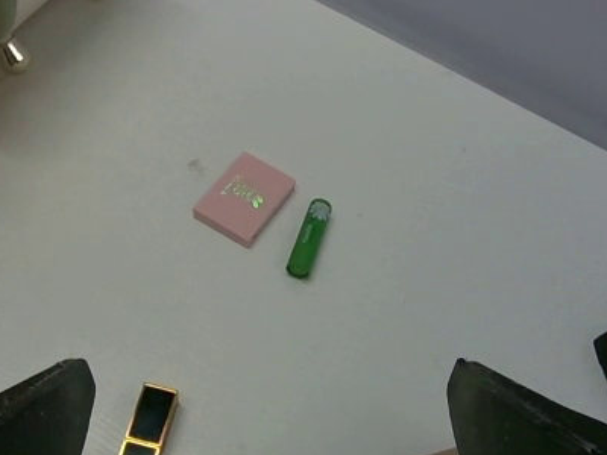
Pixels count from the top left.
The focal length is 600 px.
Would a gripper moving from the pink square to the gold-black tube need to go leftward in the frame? yes
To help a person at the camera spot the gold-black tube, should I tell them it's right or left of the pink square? left
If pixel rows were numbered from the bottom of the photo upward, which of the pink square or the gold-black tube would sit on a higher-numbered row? the pink square
